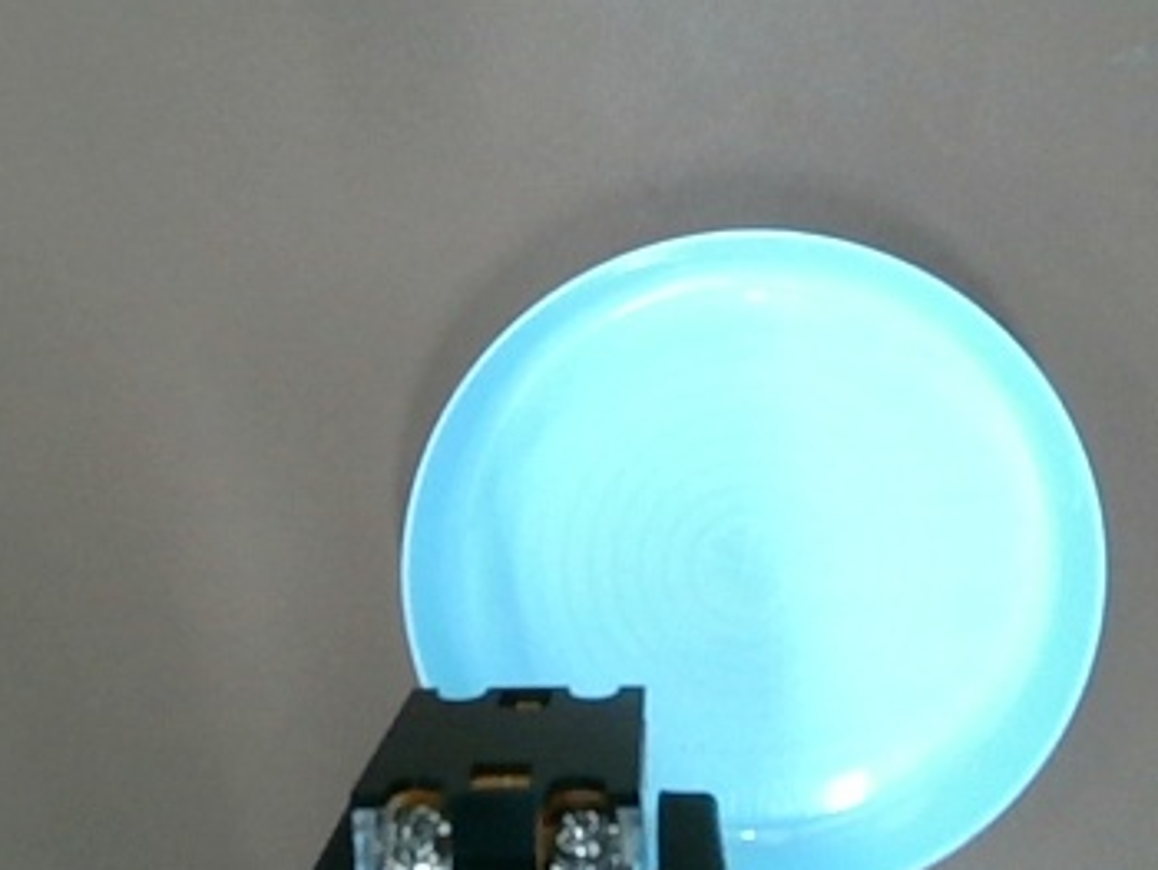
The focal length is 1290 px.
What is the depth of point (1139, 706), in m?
0.359
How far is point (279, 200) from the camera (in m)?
0.346
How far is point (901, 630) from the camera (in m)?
0.352
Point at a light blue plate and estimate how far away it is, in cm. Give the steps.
Pixel: (756, 478)
Edges: (494, 349), (1053, 744)
Size in the image = √((1053 − 494)² + (744 − 349)²) = 684 px
Actual size ≈ 18.3 cm
Depth = focal length × actual size ÷ size in the image = 1290 × 18.3 ÷ 684 = 34.5 cm
